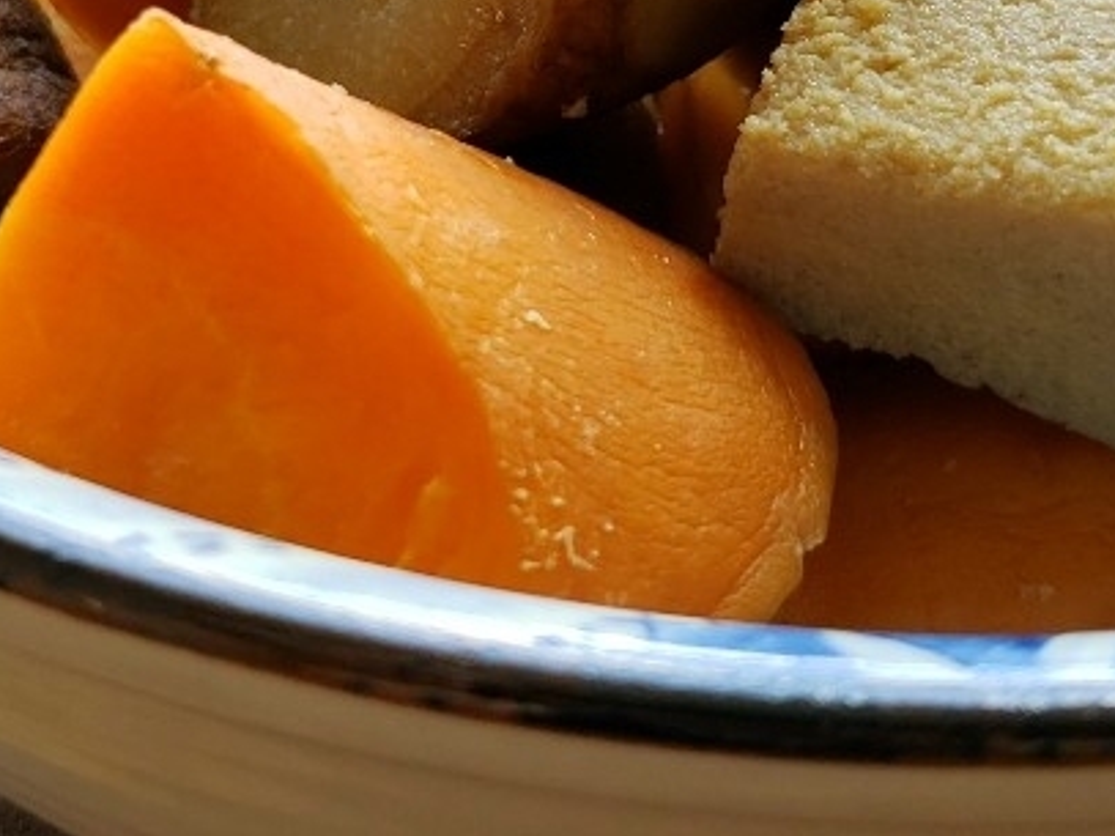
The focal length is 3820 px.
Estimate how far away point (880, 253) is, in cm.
21.0
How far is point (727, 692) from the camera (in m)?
0.18
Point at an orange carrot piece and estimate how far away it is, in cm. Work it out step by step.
Location: (376, 349)
Edges: (4, 223), (825, 494)
Apparent size = sqrt((825 - 4)^2 + (494 - 223)^2) = 865 px
True size ≈ 4.6 cm
Distance = focal length * true size / apparent size = 3820 * 4.6 / 865 = 20.3 cm
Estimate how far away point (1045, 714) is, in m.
0.18
